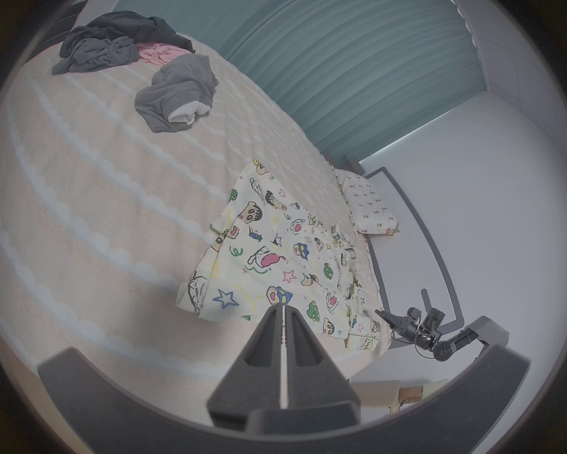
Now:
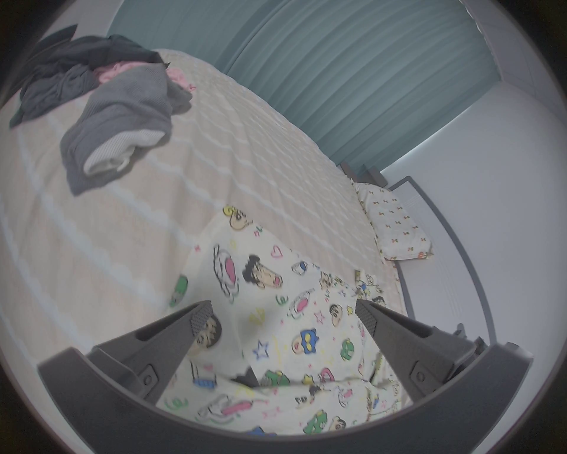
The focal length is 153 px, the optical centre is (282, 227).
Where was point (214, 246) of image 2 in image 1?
[250, 178]
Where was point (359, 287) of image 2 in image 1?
[335, 236]
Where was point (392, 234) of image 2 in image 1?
[364, 211]
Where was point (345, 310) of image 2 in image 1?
[325, 245]
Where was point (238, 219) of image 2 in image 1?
[261, 168]
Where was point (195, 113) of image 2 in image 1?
[220, 96]
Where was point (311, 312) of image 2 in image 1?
[303, 235]
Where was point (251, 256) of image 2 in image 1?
[267, 191]
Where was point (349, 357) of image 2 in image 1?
[330, 277]
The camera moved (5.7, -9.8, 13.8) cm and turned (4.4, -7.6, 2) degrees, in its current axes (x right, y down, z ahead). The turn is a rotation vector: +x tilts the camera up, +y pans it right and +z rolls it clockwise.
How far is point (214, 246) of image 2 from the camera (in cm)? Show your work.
Same point in image 1: (250, 178)
Lens distortion: small
Corrected for the turn = (250, 178) rotated by (-4.4, 7.6, -2) degrees = (270, 192)
Shift in x = 270 - 214 = 56 px
Pixels from centre = 270 - 282 = -12 px
Depth = (focal length · move right - pixels from centre · move ahead) / shift = (153 · 5.7 - (-12) · 13.8) / 56 = (872.1 - (-165.6)) / 56 = 1037.7 / 56 = 18.5 cm
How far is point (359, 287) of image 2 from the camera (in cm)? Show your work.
Same point in image 1: (335, 236)
Lens distortion: too large to triangulate
Depth by eye ≈ 37.6 cm
